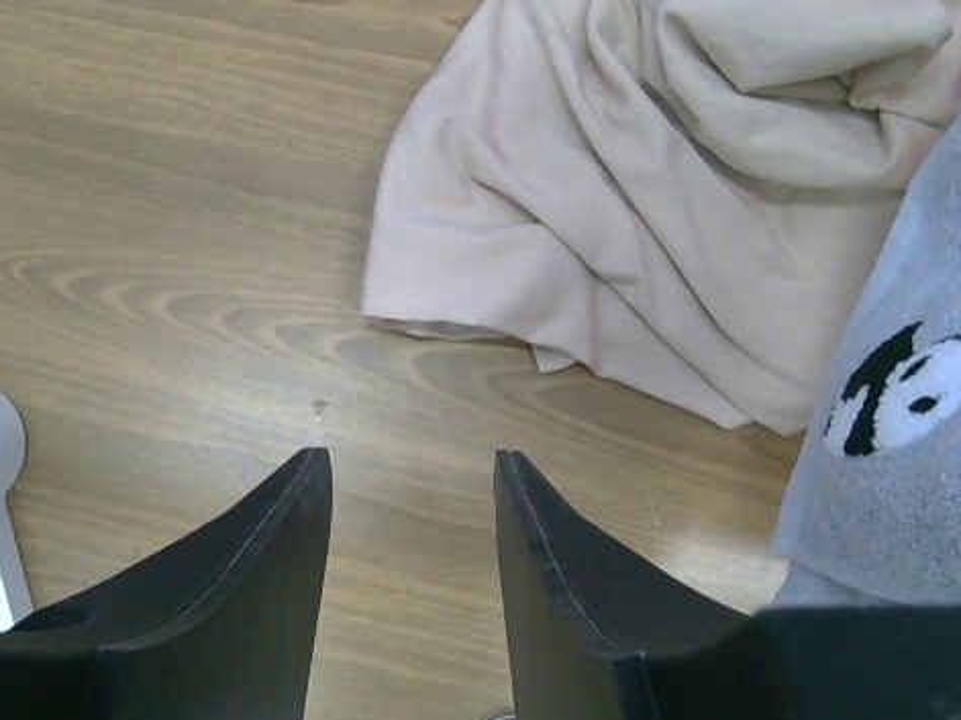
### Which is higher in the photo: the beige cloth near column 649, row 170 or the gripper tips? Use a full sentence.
The beige cloth near column 649, row 170 is higher in the photo.

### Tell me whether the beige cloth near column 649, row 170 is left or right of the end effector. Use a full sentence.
Measured against the claw, the beige cloth near column 649, row 170 lies right.

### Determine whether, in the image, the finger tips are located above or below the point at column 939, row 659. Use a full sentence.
In the image, the finger tips are above the point at column 939, row 659.

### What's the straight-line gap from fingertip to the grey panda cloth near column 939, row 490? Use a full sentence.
From the end effector fingertips to the grey panda cloth near column 939, row 490 it is 0.125 m.

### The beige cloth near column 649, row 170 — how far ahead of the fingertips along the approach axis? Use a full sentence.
Measured along the approach axis, the fingertips are short of the beige cloth near column 649, row 170 by 0.205 m.

